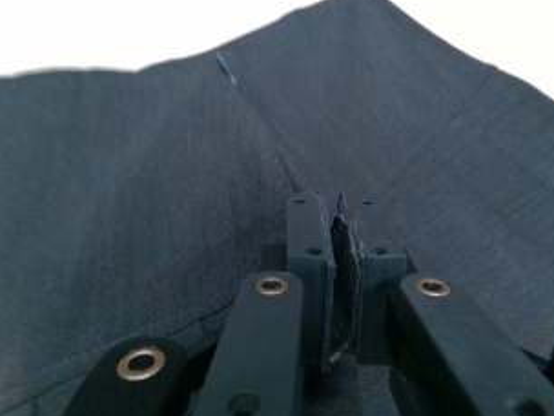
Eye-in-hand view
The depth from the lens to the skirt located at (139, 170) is 179 mm.
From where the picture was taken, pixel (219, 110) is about 199 mm away.
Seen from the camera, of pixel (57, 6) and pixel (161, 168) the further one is pixel (57, 6).
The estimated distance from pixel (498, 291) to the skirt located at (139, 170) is 167 mm.
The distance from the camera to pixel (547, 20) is 269 mm.
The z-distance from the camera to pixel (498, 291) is 167 mm.
